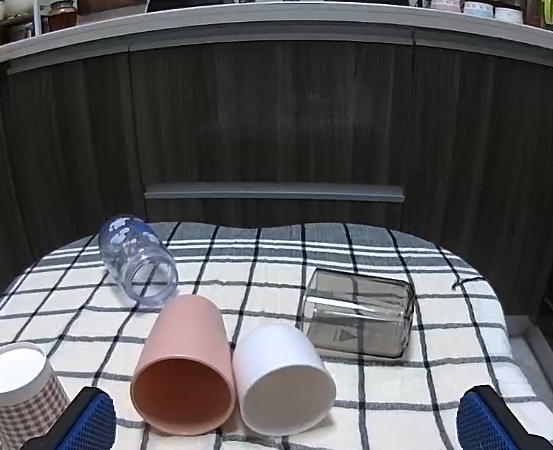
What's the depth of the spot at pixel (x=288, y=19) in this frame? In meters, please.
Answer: 0.765 m
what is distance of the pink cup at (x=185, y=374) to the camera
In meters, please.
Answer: 0.311 m
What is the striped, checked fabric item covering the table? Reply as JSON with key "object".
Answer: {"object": "tablecloth"}
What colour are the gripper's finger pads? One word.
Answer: Blue
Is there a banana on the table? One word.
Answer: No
